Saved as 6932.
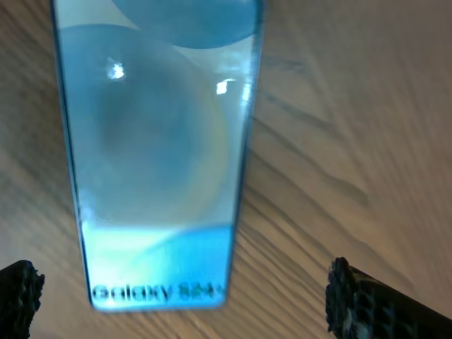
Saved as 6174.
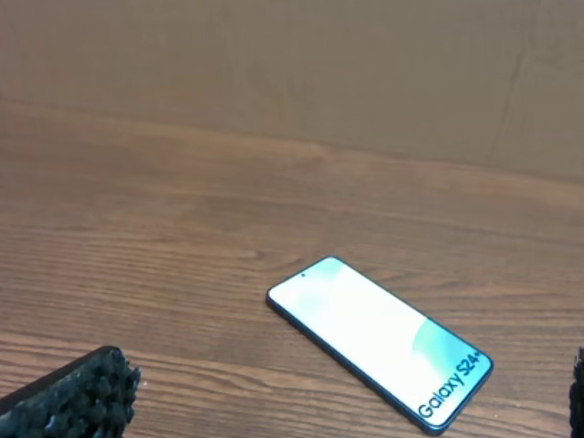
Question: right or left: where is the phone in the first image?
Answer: left

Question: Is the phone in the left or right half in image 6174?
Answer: right

